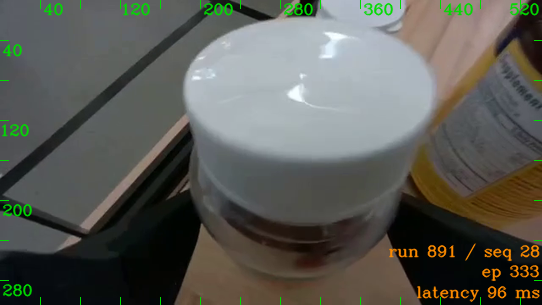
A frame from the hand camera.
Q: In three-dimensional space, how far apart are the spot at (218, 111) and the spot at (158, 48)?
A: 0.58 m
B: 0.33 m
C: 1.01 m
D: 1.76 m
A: D: 1.76 m
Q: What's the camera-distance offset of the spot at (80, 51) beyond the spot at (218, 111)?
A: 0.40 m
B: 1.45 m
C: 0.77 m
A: B: 1.45 m
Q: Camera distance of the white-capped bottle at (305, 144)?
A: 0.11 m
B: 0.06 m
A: B: 0.06 m
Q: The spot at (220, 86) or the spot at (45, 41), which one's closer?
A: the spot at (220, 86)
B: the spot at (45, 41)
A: A: the spot at (220, 86)
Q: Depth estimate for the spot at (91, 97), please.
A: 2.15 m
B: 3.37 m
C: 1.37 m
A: C: 1.37 m
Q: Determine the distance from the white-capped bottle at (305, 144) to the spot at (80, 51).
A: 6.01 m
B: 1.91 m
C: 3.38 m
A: B: 1.91 m
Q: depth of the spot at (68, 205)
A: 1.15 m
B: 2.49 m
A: A: 1.15 m
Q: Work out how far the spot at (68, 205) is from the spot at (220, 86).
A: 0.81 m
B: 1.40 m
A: B: 1.40 m
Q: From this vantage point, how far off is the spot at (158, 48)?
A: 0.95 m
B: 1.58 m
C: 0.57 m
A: B: 1.58 m
